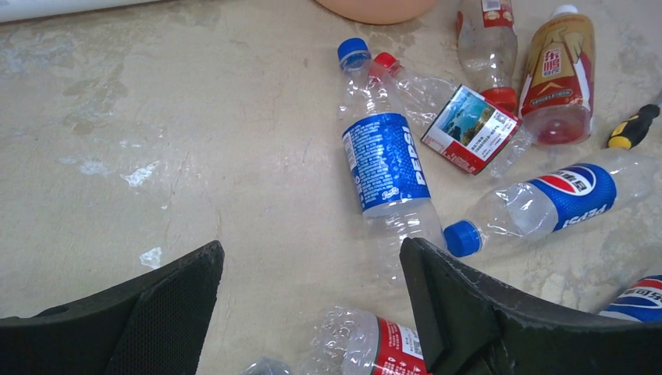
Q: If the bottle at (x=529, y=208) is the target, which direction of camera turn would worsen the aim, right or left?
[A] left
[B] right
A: A
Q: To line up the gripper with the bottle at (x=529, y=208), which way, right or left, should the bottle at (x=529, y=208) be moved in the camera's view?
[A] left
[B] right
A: A
